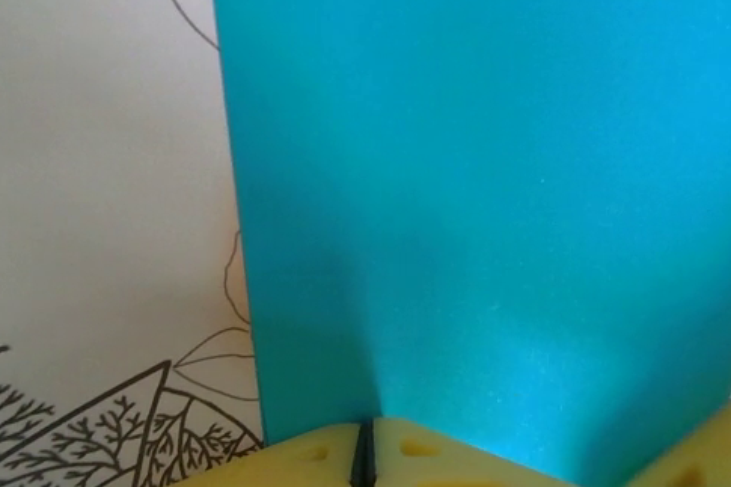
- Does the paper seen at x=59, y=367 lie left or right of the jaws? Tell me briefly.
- Relative to my fingers, the paper seen at x=59, y=367 is on my left.
